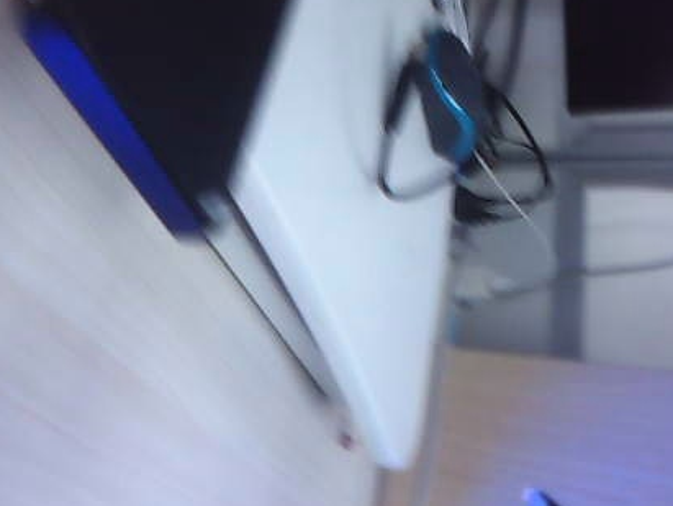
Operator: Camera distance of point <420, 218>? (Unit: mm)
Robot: 510 mm
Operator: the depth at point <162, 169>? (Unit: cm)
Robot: 17.8 cm
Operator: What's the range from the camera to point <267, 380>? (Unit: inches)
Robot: 16.3 in
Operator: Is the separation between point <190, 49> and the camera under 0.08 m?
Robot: no
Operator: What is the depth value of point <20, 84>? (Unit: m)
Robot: 0.223 m
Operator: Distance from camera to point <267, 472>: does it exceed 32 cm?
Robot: yes
